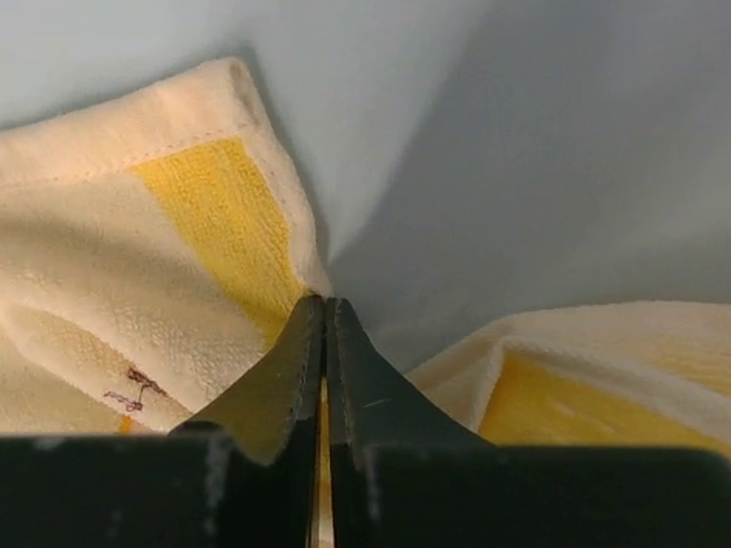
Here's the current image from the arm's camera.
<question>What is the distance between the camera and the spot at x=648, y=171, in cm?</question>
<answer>About 13.1 centimeters</answer>
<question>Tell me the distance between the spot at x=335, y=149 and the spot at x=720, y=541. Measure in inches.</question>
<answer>About 4.8 inches</answer>
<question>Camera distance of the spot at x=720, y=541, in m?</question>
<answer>About 0.035 meters</answer>
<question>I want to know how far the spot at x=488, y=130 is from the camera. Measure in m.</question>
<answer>About 0.136 meters</answer>
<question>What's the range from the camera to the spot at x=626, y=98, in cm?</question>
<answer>About 12.7 centimeters</answer>
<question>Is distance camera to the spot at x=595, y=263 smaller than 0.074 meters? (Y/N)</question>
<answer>N</answer>
